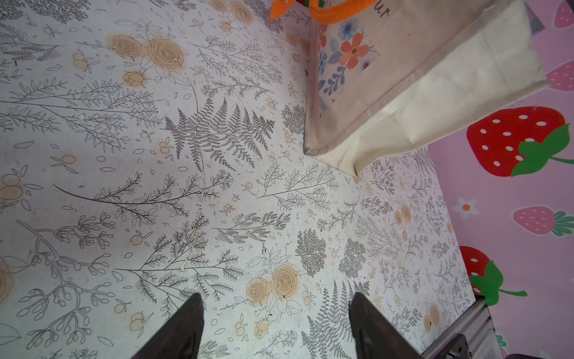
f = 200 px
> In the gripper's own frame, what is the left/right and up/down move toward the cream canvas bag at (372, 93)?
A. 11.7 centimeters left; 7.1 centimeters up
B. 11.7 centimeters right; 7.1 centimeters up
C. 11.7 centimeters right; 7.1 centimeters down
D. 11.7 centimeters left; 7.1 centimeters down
B. 11.7 centimeters right; 7.1 centimeters up
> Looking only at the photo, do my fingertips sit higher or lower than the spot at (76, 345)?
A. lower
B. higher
B. higher
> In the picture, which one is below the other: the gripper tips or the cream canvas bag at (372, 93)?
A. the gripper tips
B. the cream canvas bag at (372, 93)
A. the gripper tips
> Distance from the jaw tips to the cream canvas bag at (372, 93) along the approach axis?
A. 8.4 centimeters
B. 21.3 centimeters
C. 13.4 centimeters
B. 21.3 centimeters
